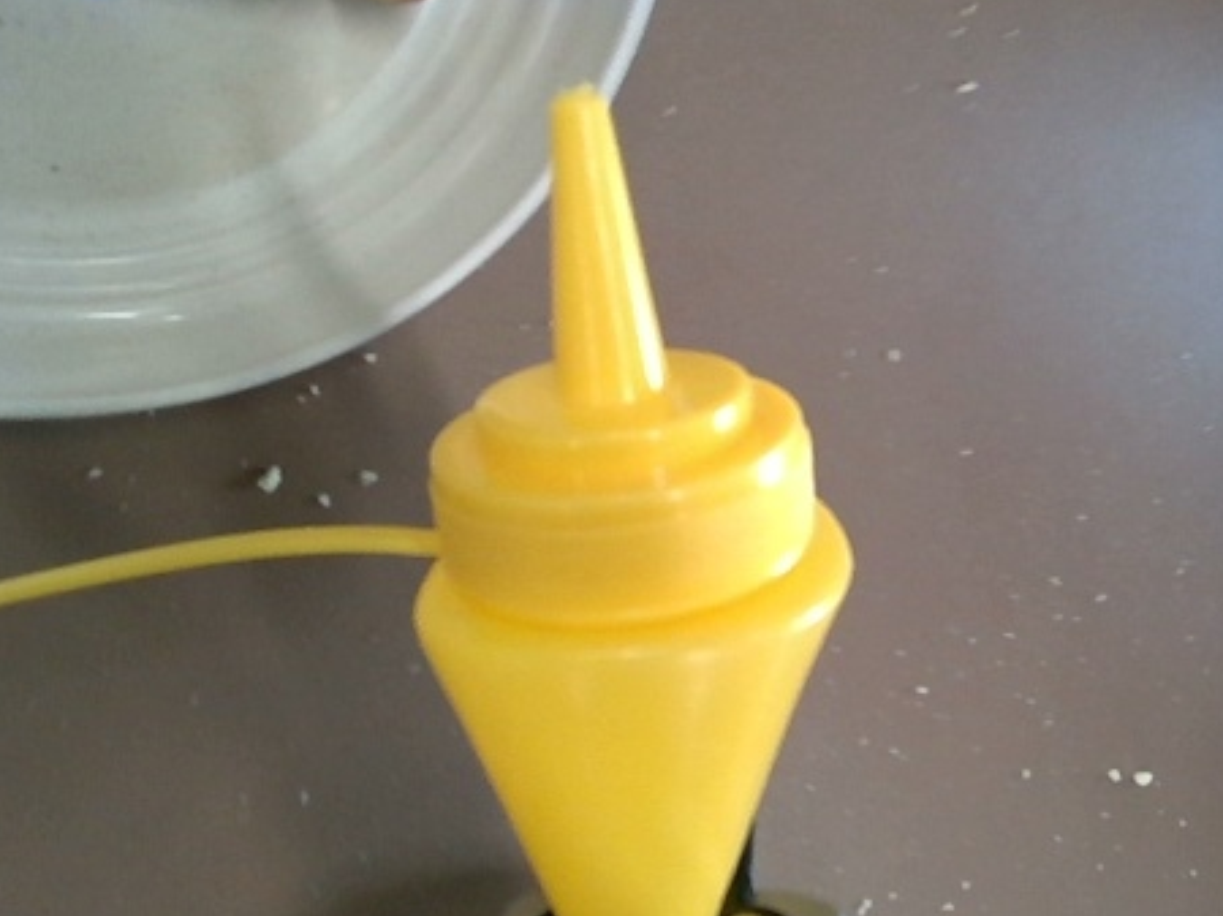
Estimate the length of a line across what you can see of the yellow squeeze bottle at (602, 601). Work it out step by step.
True size ≈ 4.1 cm
Opposite edges: (441, 552), (807, 665)
Size in pixels = sqrt((807 - 441)^2 + (665 - 552)^2) = 383 px
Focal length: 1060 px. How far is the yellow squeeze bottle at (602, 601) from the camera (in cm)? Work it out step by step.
Distance = focal length * true size / size in pixels = 1060 * 4.1 / 383 = 11.3 cm
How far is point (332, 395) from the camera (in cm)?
21.5
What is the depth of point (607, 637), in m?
0.103
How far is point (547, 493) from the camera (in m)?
0.104
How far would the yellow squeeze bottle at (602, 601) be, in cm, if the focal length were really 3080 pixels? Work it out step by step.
Distance = focal length * true size / size in pixels = 3080 * 4.1 / 383 = 33.0 cm
